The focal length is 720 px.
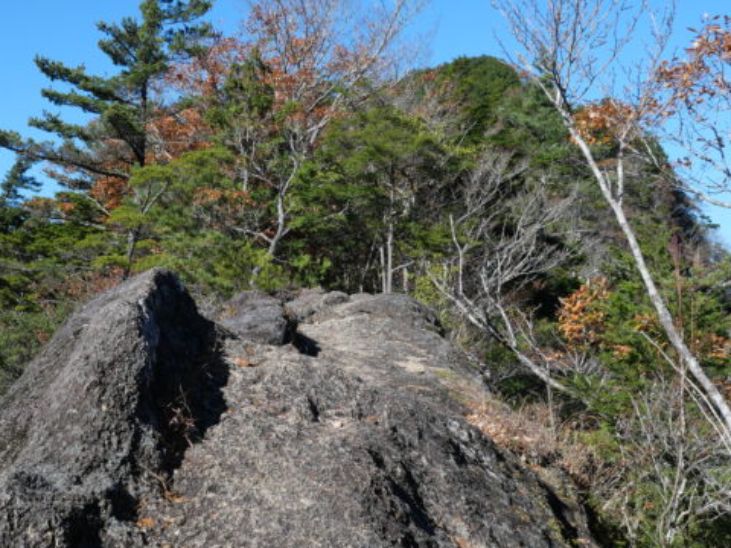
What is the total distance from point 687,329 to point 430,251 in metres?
8.23

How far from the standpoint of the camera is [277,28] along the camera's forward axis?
23.6 metres

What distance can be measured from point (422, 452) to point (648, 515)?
181 inches

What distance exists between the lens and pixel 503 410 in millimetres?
8299

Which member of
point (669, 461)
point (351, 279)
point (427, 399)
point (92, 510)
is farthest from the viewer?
point (351, 279)

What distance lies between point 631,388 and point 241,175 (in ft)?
32.5

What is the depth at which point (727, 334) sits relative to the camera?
13.8 m

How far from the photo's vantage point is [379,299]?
1177 cm

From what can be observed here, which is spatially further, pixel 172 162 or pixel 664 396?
pixel 172 162

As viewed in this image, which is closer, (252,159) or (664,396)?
(664,396)

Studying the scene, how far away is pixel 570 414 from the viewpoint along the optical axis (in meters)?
13.4

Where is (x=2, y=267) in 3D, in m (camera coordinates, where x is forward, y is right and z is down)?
(23.53, -12.53, -0.21)

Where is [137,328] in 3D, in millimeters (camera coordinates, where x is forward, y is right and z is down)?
(5327, -1729, 412)

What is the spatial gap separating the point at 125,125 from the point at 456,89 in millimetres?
14051

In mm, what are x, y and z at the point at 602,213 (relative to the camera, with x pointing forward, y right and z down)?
(24547, 7597, -2004)

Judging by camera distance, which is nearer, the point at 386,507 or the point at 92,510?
the point at 92,510

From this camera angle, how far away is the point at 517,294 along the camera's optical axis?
21001 millimetres

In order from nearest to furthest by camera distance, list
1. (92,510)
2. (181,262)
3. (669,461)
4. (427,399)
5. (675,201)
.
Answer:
(92,510) < (427,399) < (669,461) < (181,262) < (675,201)

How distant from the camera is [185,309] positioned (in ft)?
21.2

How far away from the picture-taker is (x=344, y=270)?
20.1m

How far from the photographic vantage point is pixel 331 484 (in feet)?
16.0

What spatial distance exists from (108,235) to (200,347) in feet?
48.7

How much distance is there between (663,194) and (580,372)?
15.9 m
